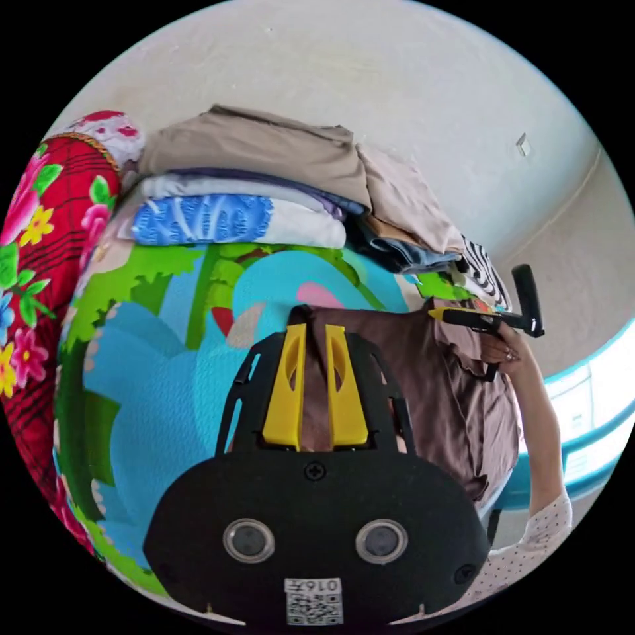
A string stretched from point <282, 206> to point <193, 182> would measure 0.183 meters.
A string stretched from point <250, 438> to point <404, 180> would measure 0.745 meters.
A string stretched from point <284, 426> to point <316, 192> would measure 0.418 meters.
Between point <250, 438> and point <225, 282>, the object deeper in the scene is point <225, 282>.
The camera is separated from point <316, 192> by 0.338 meters.
